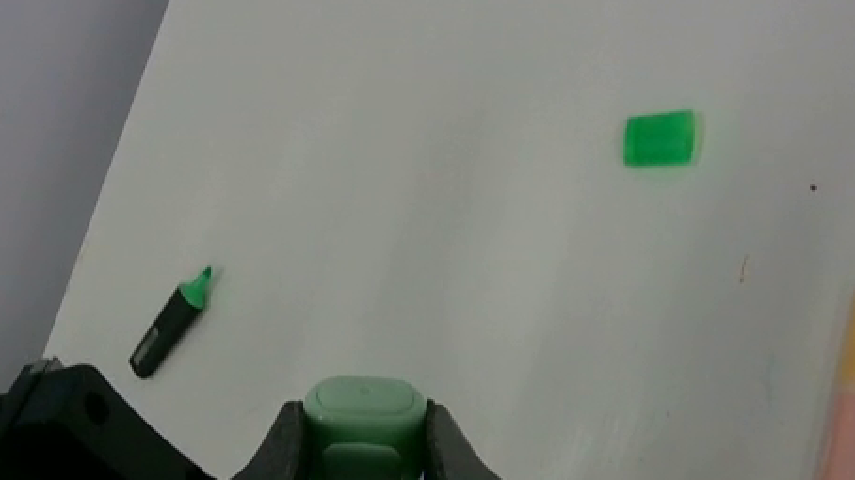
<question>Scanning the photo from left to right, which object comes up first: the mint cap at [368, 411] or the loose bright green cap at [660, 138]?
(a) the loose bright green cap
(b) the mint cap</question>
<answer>(b) the mint cap</answer>
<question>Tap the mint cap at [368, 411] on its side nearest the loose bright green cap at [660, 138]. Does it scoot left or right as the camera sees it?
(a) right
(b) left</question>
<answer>(b) left</answer>
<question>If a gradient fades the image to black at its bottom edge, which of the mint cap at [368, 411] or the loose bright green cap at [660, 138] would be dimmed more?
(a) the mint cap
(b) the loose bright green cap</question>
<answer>(a) the mint cap</answer>
